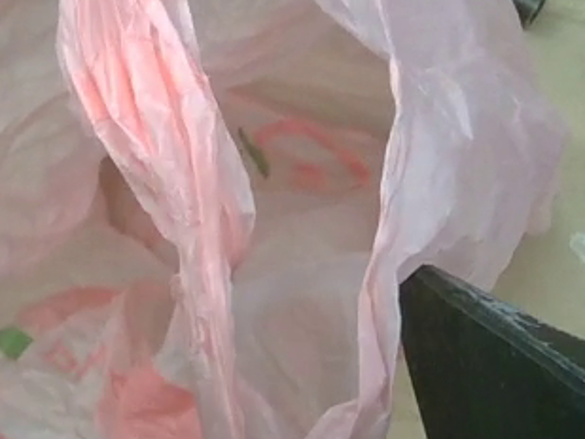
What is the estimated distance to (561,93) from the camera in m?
0.449

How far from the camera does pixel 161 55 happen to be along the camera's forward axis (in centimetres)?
13.9

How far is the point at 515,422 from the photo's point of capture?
4.16 inches

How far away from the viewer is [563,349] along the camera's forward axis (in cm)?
10.8

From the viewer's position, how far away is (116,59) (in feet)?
0.462

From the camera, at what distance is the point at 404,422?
0.432 meters

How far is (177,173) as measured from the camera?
0.462 ft

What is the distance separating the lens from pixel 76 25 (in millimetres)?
141
